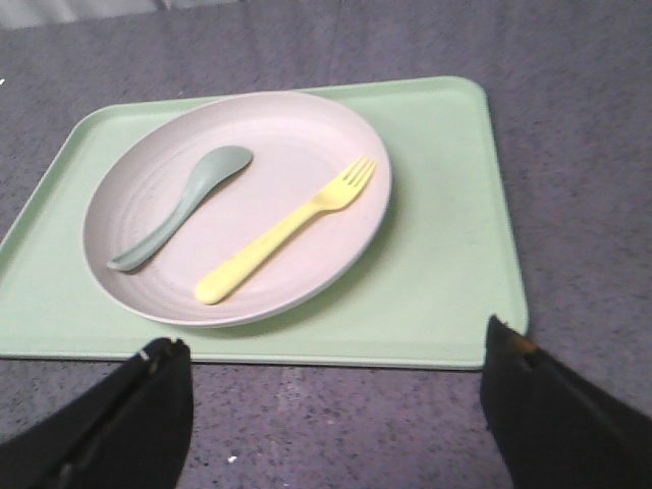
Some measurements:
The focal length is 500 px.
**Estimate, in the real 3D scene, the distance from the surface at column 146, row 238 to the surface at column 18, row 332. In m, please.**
0.105 meters.

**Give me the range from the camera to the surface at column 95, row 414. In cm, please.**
8.1 centimeters.

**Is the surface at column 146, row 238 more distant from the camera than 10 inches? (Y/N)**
Y.

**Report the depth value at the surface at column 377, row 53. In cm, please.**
50.4 centimeters.

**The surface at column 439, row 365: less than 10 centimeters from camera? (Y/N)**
N.

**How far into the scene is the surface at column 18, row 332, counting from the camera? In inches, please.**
13.9 inches.

